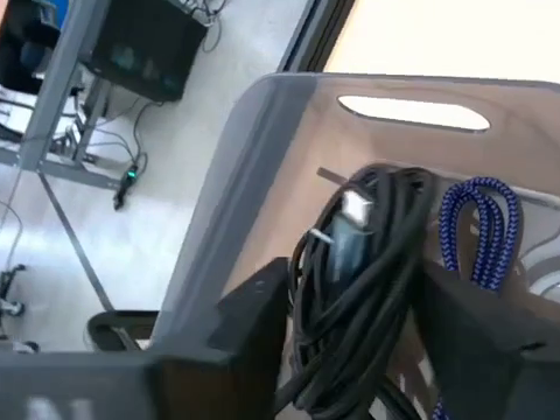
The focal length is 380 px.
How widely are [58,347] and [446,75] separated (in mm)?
2885

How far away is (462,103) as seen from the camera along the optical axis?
0.181 meters

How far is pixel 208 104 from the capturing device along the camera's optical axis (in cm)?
181.1

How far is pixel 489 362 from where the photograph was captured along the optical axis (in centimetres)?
6.2

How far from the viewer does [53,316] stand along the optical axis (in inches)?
103.85

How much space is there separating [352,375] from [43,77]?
6.305ft

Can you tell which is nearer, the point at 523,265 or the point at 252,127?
the point at 523,265

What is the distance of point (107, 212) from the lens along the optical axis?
232.3cm

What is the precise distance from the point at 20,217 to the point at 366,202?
4.159 metres

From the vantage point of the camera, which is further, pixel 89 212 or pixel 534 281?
pixel 89 212

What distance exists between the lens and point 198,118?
184.2cm

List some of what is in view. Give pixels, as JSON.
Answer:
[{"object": "black USB-C cable", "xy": [364, 280]}, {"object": "blue cable", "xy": [477, 233]}]

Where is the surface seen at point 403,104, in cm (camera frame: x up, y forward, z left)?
(5.9, 20.5, -6.9)

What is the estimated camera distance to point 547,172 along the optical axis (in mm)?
148

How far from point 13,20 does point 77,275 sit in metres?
1.492

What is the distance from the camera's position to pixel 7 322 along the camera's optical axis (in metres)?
3.213

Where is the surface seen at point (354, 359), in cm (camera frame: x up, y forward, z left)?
(-4.1, 10.2, -2.0)

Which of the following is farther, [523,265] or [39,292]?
[39,292]
